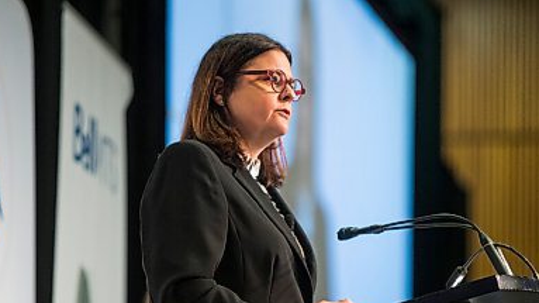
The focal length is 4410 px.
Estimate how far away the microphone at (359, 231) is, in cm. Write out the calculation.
Edge pixels: (336, 236), (385, 228)
True span across the line of sight ≈ 9.2 cm
Span in pixels = √((385 − 336)² + (236 − 228)²) = 50 px
Distance = focal length × true span ÷ span in pixels = 4410 × 9.2 ÷ 50 = 811.4 cm
